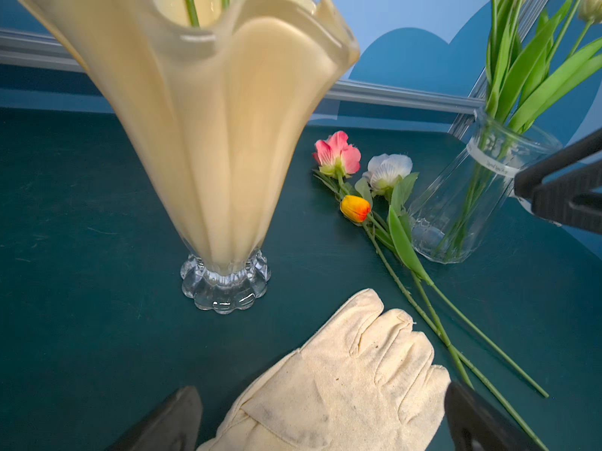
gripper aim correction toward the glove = right: 2.8 centimeters / down: 13.0 centimeters
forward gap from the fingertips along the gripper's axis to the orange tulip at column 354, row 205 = 27.9 centimeters
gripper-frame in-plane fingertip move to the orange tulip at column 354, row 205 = right: 4.4 centimeters / down: 3.3 centimeters
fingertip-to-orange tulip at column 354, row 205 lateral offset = right: 4.4 centimeters
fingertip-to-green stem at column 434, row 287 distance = 27.5 centimeters
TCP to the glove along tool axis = 8.4 centimeters
